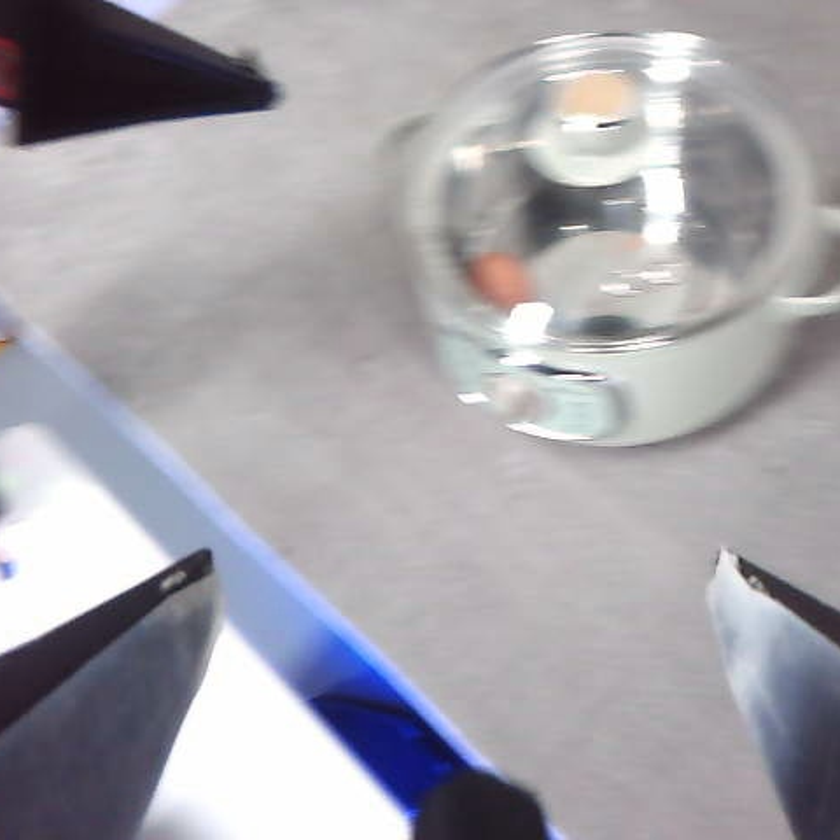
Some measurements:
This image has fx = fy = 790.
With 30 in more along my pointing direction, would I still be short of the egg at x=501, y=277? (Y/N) N
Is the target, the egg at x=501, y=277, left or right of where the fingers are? Right
